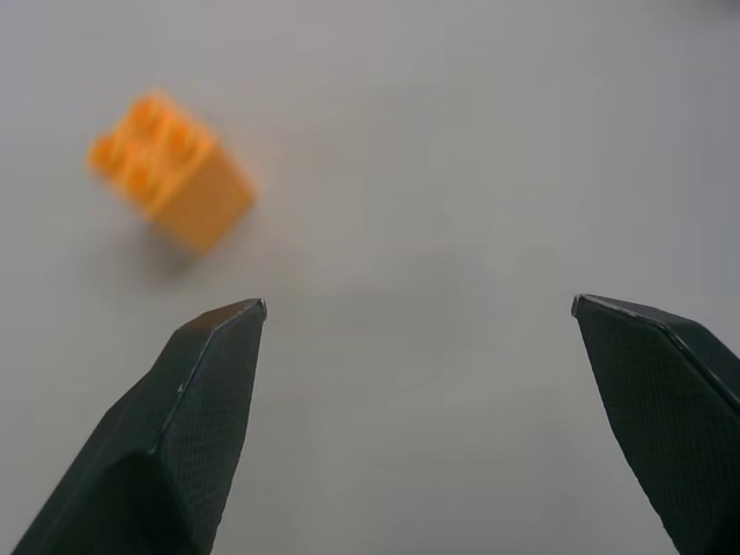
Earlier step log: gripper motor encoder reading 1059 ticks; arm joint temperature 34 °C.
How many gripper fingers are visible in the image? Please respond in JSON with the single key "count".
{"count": 2}
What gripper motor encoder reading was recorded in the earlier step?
1059 ticks
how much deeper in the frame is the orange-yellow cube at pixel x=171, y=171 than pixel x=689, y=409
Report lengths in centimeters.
around 7.9 centimeters
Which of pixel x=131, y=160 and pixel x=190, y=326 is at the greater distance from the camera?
pixel x=131, y=160
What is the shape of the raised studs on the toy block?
Round, like short cylinders
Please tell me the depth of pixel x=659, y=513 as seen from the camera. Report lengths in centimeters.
around 7.0 centimeters
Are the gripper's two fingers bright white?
No, they are dark, nearly black.
